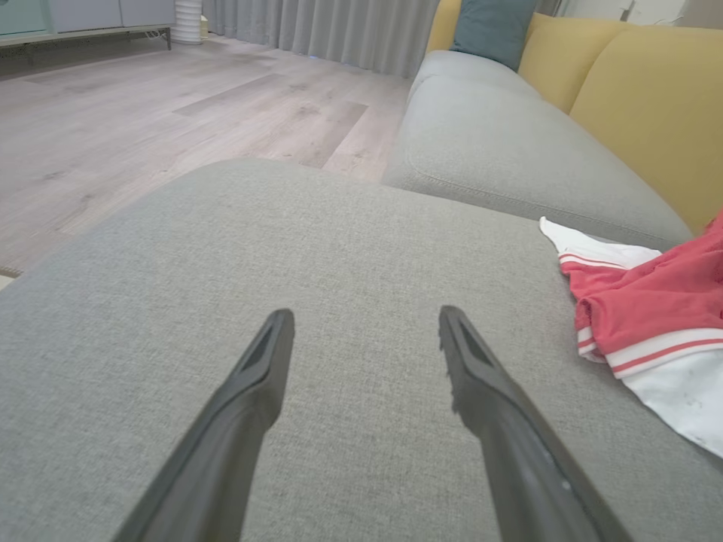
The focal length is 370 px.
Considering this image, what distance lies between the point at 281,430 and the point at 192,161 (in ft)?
4.164

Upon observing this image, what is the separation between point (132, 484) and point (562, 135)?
104.5 cm

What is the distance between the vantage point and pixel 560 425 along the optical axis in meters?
0.203

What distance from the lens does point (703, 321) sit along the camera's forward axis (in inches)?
9.87

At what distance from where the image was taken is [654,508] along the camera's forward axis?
174 mm

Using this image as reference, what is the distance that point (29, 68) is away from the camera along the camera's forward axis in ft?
5.733

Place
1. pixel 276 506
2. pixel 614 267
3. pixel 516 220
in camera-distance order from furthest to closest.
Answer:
pixel 516 220 → pixel 614 267 → pixel 276 506

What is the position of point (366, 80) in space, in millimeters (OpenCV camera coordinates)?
(39, -1500, 2939)

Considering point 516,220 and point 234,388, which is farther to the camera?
point 516,220

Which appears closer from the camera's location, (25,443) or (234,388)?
(234,388)

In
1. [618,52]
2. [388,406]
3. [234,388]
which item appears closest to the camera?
[234,388]

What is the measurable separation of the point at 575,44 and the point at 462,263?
5.742 feet

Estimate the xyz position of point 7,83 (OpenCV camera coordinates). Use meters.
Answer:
(-1.518, -0.806, 1.534)

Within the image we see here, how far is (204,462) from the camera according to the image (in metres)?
0.060

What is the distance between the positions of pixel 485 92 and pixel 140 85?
163.9 cm

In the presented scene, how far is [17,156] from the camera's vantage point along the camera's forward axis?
1069mm

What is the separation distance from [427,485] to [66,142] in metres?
1.528

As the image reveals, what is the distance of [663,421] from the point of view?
0.214m

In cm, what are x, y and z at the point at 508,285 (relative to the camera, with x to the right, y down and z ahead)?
(12.1, 1.2, 30.0)

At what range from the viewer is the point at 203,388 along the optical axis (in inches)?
7.57

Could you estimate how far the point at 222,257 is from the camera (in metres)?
0.281

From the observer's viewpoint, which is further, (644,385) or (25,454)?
(644,385)

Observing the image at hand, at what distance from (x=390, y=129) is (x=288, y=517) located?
2.013 meters
